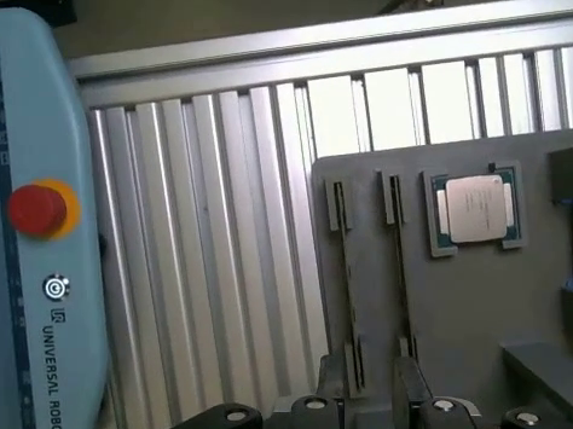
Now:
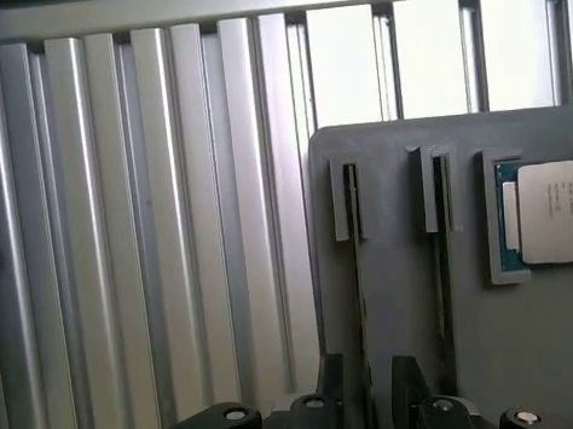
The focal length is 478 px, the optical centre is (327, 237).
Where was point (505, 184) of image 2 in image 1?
[438, 191]
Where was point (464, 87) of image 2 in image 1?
[413, 128]
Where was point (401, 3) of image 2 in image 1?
[370, 73]
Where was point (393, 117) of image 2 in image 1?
[367, 149]
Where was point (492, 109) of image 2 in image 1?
[431, 142]
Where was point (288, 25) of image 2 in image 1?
[296, 89]
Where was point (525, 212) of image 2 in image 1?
[450, 209]
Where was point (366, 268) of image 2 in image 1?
[351, 249]
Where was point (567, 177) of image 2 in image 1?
[477, 186]
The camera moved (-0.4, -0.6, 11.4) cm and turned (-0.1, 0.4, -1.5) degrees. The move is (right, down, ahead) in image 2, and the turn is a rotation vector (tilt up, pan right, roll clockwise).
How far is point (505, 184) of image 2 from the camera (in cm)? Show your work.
In image 1: (438, 191)
Lens distortion: small
Corrected for the turn = (438, 191) rotated by (0.1, -0.4, 1.5) degrees = (436, 193)
Shift in x = 436 - 505 = -69 px
Pixels from centre = 436 - 327 = 109 px
Depth = (focal length · move right - pixels from centre · move ahead) / shift = (478 · (-0.4) - 109 · 11.4) / (-69) = (-191.2 - 1242.6) / (-69) = -1433.8 / (-69) = 20.8 cm
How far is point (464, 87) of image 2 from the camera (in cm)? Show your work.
In image 1: (413, 128)
Lens distortion: small
Corrected for the turn = (413, 128) rotated by (0.1, -0.4, 1.5) degrees = (412, 130)
Shift in x = 412 - 464 = -52 px
Pixels from centre = 412 - 327 = 85 px
Depth = (focal length · move right - pixels from centre · move ahead) / shift = (478 · (-0.4) - 85 · 11.4) / (-52) = (-191.2 - 969) / (-52) = -1160.2 / (-52) = 22.3 cm
